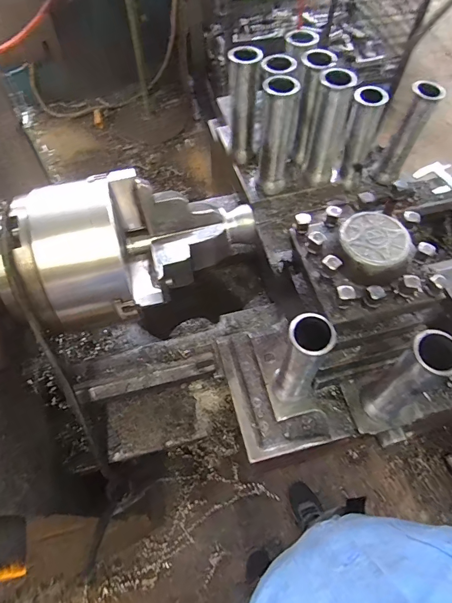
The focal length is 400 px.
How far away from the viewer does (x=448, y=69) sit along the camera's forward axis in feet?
7.521

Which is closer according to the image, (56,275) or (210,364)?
(56,275)

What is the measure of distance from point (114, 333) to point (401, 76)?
211.8 cm

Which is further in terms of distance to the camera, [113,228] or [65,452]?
[65,452]

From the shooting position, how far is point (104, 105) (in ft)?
7.115

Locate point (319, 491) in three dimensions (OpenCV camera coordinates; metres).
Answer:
(0.306, 0.620, 1.307)

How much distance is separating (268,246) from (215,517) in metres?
0.994

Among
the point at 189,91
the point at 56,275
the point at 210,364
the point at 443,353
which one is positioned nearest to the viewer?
the point at 443,353

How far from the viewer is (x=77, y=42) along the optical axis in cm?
205.5

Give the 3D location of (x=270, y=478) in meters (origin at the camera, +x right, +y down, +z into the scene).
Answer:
(0.146, 0.585, 1.320)

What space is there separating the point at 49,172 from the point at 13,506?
31.00 inches

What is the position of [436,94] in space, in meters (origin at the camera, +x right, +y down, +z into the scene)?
(0.349, -0.343, 0.663)

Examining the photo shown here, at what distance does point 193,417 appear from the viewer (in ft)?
2.260

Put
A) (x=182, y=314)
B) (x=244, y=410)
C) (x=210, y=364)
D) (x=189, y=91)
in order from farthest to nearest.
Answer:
(x=189, y=91)
(x=182, y=314)
(x=210, y=364)
(x=244, y=410)

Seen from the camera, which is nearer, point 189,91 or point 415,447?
point 415,447

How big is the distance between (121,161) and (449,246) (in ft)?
5.437

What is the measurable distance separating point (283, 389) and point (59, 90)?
2322mm

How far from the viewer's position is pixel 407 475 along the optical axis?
4.356ft

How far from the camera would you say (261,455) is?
564 mm

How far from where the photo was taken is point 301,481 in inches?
52.20

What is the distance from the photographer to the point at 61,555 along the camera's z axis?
3.970 ft

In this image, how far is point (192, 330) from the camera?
131.9 cm

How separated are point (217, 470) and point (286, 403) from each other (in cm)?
87.0
